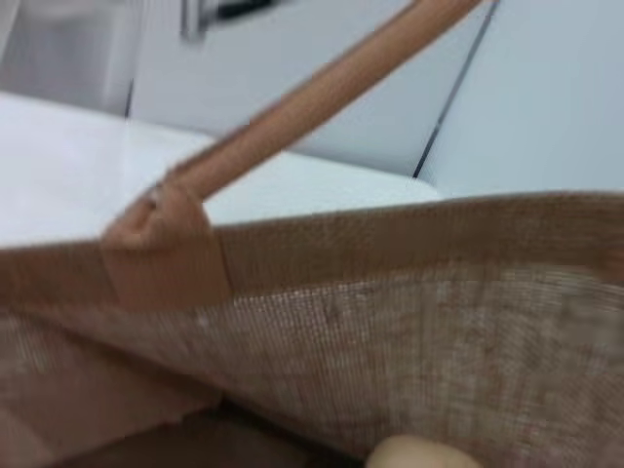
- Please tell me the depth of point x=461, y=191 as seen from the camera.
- 30.5 inches
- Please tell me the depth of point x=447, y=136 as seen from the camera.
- 32.2 inches
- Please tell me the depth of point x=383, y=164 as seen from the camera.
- 33.5 inches
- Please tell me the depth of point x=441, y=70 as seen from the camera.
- 30.8 inches
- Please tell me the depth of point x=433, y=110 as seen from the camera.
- 32.1 inches
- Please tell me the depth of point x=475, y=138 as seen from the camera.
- 29.9 inches
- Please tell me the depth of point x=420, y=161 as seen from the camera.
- 33.9 inches
